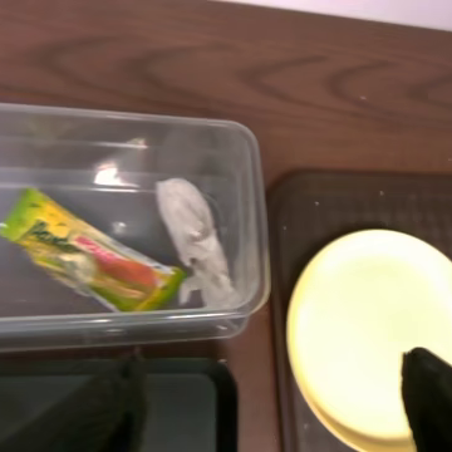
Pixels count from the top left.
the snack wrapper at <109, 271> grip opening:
1.7 in
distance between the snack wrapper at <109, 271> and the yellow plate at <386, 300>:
9.2 in
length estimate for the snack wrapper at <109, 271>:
5.2 in
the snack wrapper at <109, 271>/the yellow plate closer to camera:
The snack wrapper
